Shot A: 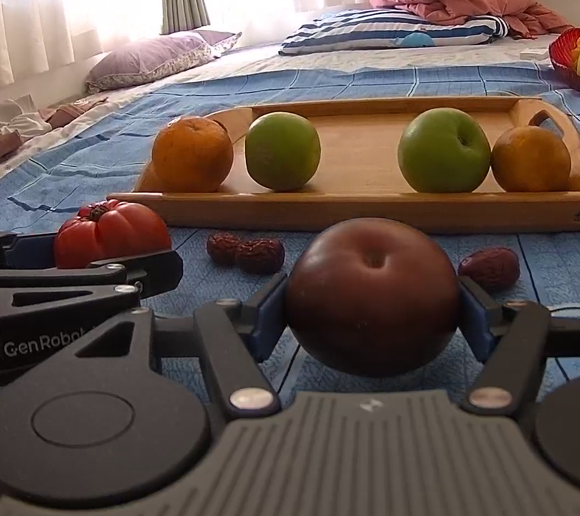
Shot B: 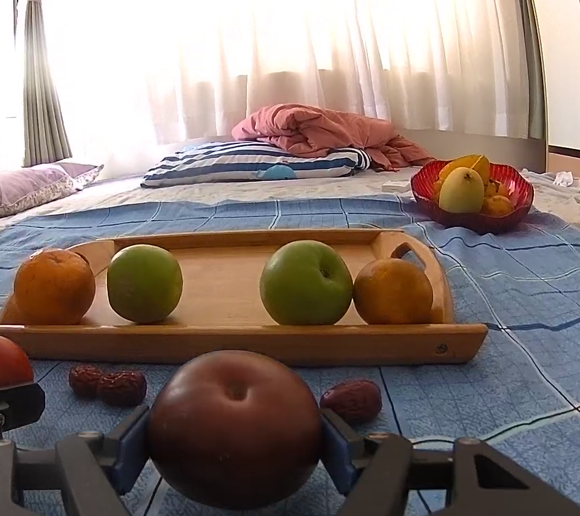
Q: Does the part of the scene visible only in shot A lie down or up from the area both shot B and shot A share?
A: down
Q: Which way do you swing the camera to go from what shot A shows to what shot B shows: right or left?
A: right
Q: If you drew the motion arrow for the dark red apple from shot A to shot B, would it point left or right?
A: left
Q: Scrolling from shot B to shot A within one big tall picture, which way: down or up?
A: down
